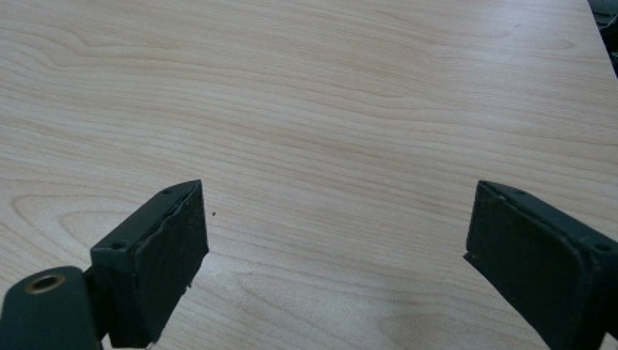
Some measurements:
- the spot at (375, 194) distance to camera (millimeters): 150
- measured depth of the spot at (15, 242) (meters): 0.137
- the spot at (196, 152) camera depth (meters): 0.165
